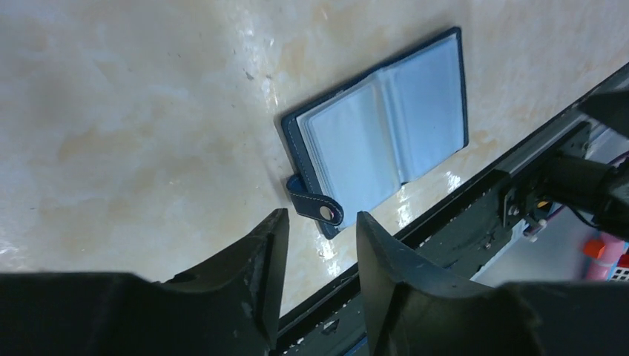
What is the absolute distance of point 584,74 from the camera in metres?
0.40

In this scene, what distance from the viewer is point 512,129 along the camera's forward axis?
34.5 cm

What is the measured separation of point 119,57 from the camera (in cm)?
13.9

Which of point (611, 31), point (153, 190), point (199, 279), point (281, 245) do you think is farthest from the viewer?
point (611, 31)

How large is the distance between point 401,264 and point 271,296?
1.67 inches

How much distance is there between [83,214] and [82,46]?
0.252 feet

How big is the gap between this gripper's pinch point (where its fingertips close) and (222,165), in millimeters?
70

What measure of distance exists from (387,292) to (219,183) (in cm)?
13.5

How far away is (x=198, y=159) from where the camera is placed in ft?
0.57

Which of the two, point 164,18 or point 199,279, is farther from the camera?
point 164,18

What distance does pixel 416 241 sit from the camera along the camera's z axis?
12.60 inches

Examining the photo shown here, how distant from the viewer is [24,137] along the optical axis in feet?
0.43

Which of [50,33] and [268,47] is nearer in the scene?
[50,33]

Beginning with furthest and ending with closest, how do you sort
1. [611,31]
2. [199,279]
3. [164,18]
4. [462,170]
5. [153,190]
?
1. [611,31]
2. [462,170]
3. [153,190]
4. [164,18]
5. [199,279]

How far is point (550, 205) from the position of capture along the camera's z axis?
0.47m

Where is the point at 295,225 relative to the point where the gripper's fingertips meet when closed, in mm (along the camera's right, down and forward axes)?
(-17, 14, 78)

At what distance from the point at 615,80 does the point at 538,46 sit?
0.25m

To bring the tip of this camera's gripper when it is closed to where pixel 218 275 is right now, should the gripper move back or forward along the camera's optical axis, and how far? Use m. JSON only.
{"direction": "back", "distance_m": 0.075}

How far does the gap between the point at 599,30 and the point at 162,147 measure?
19.28 inches

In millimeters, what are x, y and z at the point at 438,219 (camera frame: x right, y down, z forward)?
(123, 42, 331)

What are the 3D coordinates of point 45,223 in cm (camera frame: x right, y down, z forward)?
(-12.6, 2.1, 14.5)

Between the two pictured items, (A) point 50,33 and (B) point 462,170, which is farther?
(B) point 462,170

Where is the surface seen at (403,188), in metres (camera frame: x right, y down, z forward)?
(0.072, 0.009, 0.278)

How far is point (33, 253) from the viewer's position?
147 mm

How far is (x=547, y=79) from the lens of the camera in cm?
34.9

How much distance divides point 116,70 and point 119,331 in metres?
0.14

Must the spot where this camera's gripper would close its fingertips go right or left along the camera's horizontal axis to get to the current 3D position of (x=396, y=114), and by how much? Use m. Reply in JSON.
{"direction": "right", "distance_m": 0.054}
